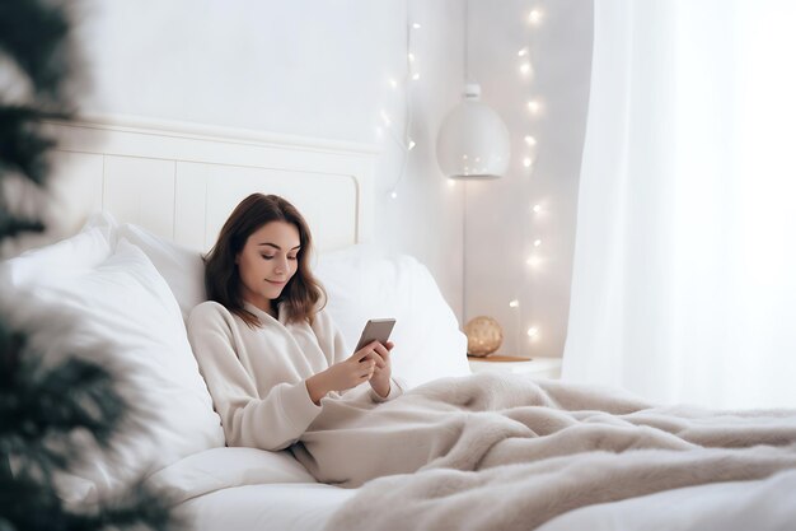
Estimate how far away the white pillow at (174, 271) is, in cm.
198.5
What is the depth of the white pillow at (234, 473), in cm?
152.3
